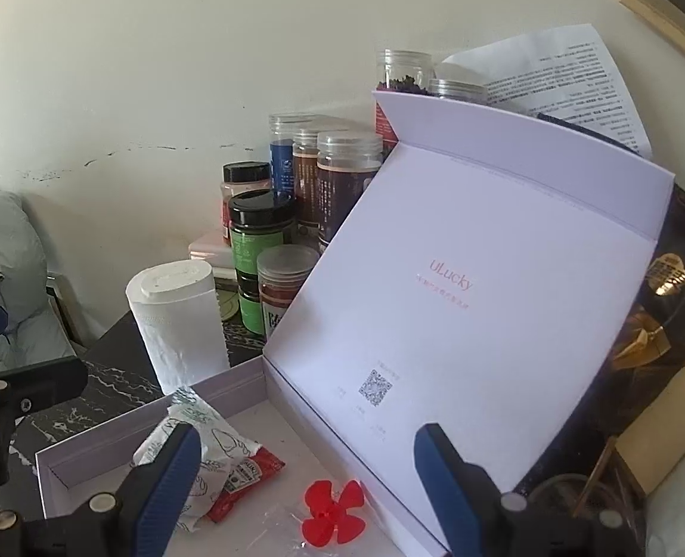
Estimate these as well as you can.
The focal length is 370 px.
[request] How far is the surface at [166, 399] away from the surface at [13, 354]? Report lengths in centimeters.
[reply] Somewhere around 67.2cm.
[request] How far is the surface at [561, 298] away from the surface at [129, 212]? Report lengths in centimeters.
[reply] Somewhere around 64.4cm.
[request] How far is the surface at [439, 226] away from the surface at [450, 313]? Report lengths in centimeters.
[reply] Somewhere around 6.6cm.
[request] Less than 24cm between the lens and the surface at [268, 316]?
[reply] No
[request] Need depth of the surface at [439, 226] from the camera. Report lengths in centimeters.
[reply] Roughly 25.5cm.
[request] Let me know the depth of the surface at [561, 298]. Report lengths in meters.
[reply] Looks like 0.188m.
